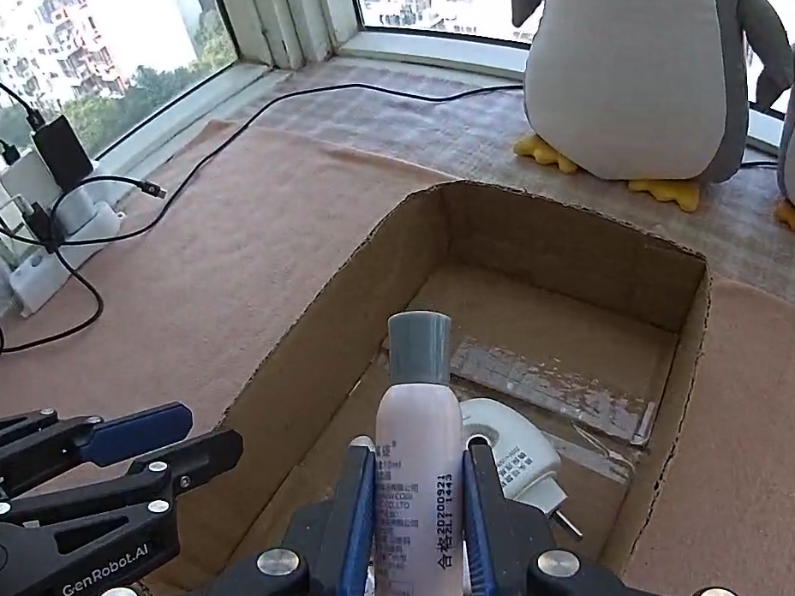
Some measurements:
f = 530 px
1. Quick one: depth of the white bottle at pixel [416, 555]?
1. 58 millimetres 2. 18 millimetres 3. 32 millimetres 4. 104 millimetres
4
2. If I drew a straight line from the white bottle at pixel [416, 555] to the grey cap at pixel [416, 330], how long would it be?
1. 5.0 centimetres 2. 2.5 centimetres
1
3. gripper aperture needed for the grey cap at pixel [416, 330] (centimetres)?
1.3 centimetres
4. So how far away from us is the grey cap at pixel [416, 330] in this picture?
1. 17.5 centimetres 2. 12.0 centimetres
2
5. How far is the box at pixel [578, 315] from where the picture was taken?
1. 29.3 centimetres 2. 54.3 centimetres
1
